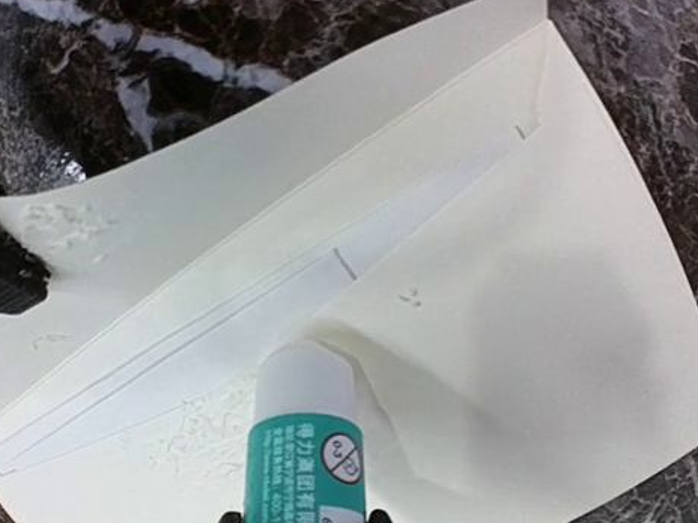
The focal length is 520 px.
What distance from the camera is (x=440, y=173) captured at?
0.344 feet

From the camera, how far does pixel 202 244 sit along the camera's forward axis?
0.110 m

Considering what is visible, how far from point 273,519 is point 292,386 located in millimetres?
28

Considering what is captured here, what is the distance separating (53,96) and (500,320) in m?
0.121

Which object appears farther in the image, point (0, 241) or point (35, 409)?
point (35, 409)

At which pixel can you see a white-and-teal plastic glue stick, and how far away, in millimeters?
(306,460), 85 millimeters

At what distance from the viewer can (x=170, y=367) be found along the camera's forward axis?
0.120 m

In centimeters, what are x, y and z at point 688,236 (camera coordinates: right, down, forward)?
(7.8, -0.6, 10.2)

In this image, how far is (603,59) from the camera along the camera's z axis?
3.78 inches

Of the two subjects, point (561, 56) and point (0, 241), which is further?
point (561, 56)

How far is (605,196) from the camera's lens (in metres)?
0.102

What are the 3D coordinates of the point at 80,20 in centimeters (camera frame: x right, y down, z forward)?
(-6.5, -6.1, 10.6)

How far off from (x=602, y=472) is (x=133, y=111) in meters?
0.147

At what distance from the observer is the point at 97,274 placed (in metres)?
0.101

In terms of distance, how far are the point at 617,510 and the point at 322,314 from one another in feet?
0.322

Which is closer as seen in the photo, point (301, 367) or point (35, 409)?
point (301, 367)

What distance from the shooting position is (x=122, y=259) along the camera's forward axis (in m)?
0.102

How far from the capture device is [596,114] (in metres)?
0.099
